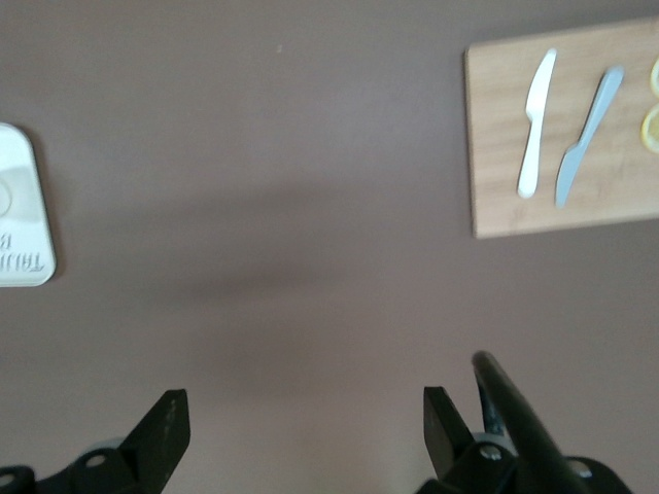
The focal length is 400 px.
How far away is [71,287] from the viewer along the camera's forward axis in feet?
1.890

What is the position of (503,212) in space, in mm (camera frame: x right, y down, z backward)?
(226, -48, -526)

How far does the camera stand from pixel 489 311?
0.570m

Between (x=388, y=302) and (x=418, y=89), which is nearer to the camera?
(x=418, y=89)

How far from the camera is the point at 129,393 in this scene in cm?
61.4

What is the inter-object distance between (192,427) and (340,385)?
0.809 ft

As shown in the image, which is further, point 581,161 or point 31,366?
point 31,366

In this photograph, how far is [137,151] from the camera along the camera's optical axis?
1.737ft

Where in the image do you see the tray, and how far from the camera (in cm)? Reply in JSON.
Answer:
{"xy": [23, 206], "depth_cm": 54.7}

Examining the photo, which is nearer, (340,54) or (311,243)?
(340,54)

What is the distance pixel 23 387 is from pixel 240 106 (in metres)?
0.551

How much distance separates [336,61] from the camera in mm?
497

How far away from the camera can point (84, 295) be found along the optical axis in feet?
1.899

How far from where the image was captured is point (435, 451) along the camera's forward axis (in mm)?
129

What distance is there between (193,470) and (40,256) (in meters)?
0.407

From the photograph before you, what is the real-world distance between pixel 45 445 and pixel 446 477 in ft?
2.564

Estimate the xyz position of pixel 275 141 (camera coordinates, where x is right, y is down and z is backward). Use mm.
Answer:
(-74, -141, -522)

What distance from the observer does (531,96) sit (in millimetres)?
490
